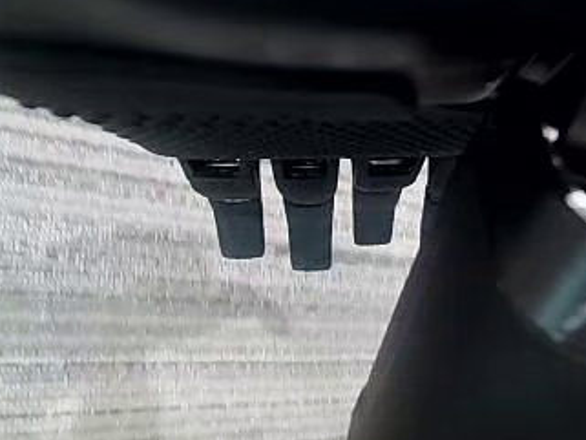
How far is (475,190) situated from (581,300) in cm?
1.6

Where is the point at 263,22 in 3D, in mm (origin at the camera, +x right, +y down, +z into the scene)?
(-3, -19, 56)

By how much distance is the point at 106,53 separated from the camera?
0.198 feet

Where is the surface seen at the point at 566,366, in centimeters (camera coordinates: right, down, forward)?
(2.6, 1.4, 5.0)

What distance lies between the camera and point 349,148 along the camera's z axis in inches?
3.24

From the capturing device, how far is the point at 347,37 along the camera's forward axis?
0.056m

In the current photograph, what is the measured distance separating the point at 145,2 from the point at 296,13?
0.014 meters

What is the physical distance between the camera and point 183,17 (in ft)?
0.183

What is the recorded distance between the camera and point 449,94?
6.2 cm

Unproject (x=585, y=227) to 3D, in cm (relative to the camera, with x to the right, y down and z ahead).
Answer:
(2.6, 0.1, 4.7)

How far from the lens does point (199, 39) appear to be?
0.058m

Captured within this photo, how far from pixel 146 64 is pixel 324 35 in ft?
0.063

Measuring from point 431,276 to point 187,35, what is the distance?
36 millimetres

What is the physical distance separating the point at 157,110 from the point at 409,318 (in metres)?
0.041

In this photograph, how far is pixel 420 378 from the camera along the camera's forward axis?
62 millimetres

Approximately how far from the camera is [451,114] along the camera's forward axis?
0.068m

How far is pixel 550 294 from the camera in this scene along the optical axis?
0.049m

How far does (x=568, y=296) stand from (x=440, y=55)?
27 millimetres
